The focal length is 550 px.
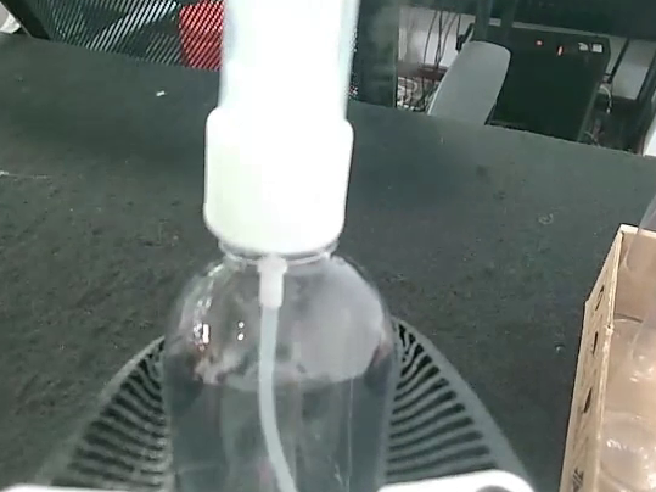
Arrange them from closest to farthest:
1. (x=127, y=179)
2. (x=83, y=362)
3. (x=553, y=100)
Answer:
(x=83, y=362), (x=127, y=179), (x=553, y=100)

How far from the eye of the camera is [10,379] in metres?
0.261

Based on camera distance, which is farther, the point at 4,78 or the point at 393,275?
the point at 4,78

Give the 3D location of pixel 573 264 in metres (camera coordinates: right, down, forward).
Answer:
(0.140, 0.011, 0.321)

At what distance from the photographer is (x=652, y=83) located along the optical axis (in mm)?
1693

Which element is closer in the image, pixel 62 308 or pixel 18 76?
pixel 62 308

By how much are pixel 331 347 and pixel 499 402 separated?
7.13 inches

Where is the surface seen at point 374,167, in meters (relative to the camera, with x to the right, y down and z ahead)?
(0.033, -0.056, 0.396)

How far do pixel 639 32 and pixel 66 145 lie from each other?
1.751 meters

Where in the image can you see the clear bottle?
(282, 341)

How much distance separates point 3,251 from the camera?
1.085 feet

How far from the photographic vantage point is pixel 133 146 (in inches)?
16.78

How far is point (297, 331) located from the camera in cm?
9.8

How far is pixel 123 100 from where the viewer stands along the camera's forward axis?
0.486m

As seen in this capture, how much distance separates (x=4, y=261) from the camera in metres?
0.324

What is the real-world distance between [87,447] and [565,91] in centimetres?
173.0

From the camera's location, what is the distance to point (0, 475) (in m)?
0.224

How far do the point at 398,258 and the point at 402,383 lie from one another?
0.222m
